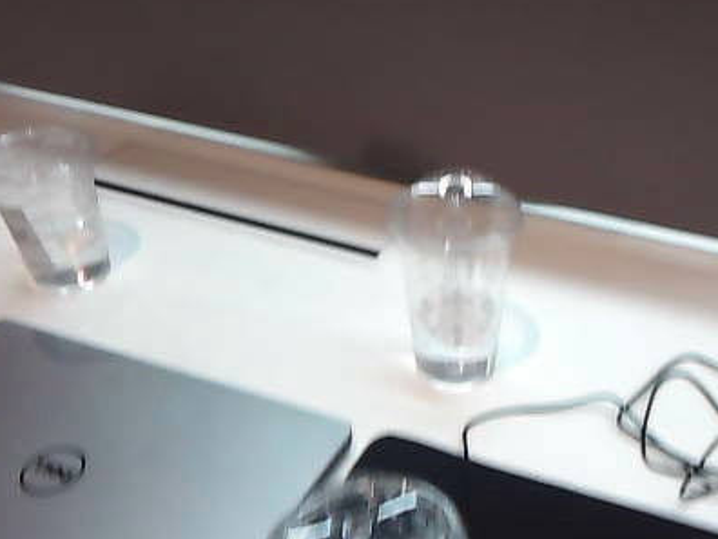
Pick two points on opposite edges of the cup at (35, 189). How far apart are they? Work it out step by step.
True span ~ 13.5 cm
Opposite edges: (26, 127), (50, 285)
Apparent span = sqrt((50 - 26)**2 + (285 - 127)**2) = 160 px
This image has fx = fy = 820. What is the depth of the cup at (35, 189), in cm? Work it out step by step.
Distance = focal length * true span / apparent span = 820 * 13.5 / 160 = 69.2 cm
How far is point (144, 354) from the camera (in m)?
0.67
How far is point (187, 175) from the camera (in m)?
0.91
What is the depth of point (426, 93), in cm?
80.3
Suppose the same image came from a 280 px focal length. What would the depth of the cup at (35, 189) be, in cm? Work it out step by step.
Distance = focal length * true span / apparent span = 280 * 13.5 / 160 = 23.6 cm
